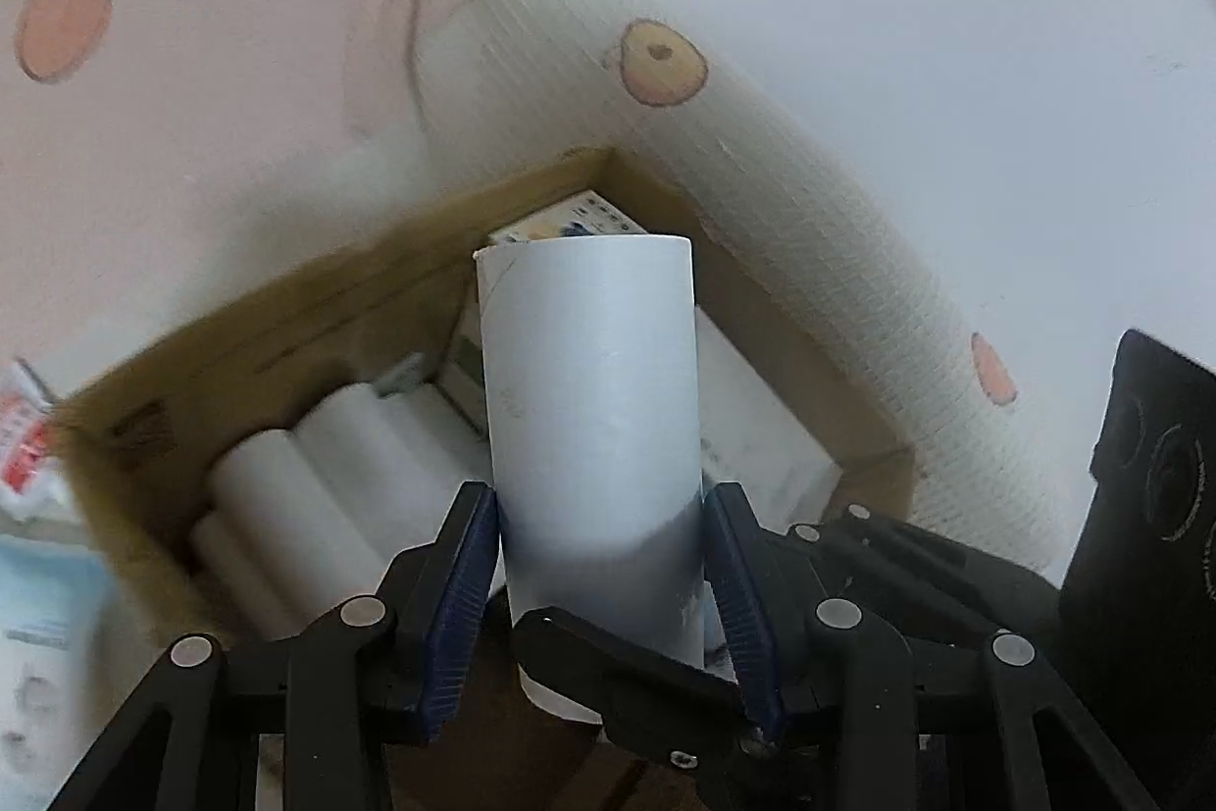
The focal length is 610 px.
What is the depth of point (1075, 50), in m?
0.27
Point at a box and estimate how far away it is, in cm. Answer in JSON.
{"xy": [499, 808], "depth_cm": 23.0}
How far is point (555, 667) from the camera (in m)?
0.10
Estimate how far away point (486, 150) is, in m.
0.36
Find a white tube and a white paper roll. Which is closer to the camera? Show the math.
White tube: at (227, 556), depth ≈ 18.8 cm
White paper roll: at (585, 322), depth ≈ 10.0 cm
Compare the depths: 10.0 < 18.8
Closer: white paper roll
